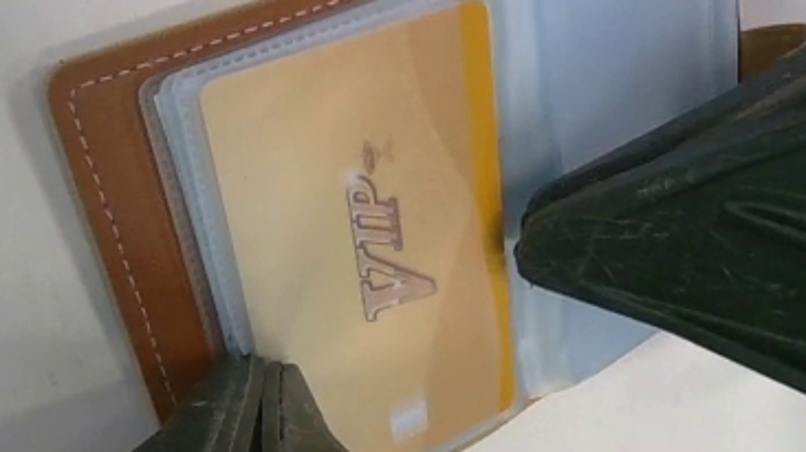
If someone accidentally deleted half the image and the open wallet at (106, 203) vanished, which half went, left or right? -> Left.
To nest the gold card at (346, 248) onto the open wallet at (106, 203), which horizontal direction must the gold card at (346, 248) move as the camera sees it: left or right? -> Left.
